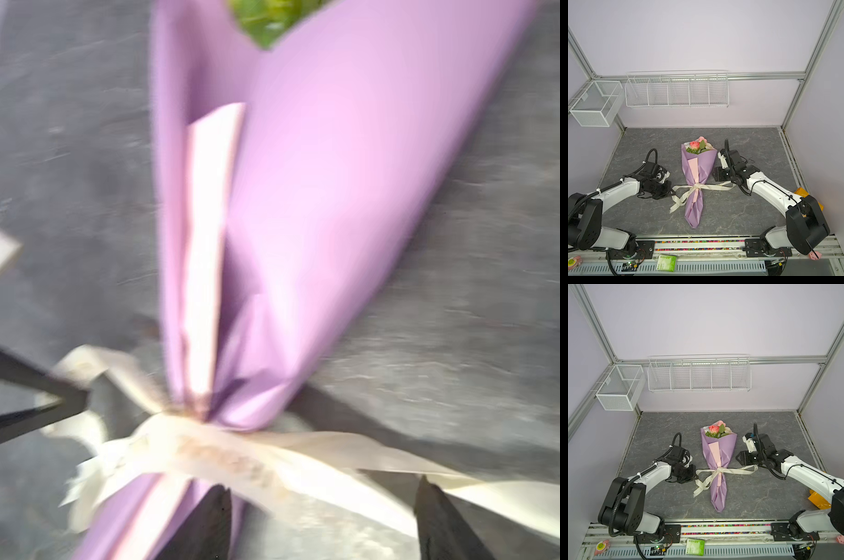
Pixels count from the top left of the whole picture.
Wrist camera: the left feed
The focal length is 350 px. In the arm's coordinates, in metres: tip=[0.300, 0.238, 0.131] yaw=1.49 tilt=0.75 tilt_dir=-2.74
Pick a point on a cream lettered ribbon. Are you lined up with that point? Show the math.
Cream lettered ribbon: at (359, 462)
Spot straight below the gripper: (402, 435)
Gap right in the image: about -0.021 m
Gap up in the image: about -0.013 m
Image right, in the arm's axes = (cos(yaw), sin(yaw)) = (cos(1.49), sin(1.49)) = (0.081, 0.997)
Image up, in the arm's axes = (-sin(yaw), cos(yaw)) = (-0.997, 0.081)
Move = gap right * image right + gap up * image up = -0.021 * (0.081, 0.997) + (-0.013) * (-0.997, 0.081) = (0.011, -0.022) m
Goal = tip + move = (0.300, 0.238) + (0.011, -0.022) = (0.311, 0.216) m
Length of the move = sqrt(0.011^2 + (-0.022)^2) = 0.025 m
Lined up (within 0.02 m)? 0.025 >= 0.02, so no
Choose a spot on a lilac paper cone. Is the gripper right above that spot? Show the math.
Lilac paper cone: at (332, 190)
Spot straight below the gripper: (402, 435)
Gap right in the image: about -0.010 m
Gap up in the image: about 0.103 m
Image right, in the arm's axes = (cos(yaw), sin(yaw)) = (cos(1.49), sin(1.49)) = (0.081, 0.997)
Image up, in the arm's axes = (-sin(yaw), cos(yaw)) = (-0.997, 0.081)
Move = gap right * image right + gap up * image up = -0.010 * (0.081, 0.997) + 0.103 * (-0.997, 0.081) = (-0.104, -0.002) m
Goal = tip + move = (0.300, 0.238) + (-0.104, -0.002) = (0.196, 0.236) m
Length of the move = sqrt((-0.104)^2 + (-0.002)^2) = 0.104 m
Lined up (within 0.02 m)? 0.104 >= 0.02, so no
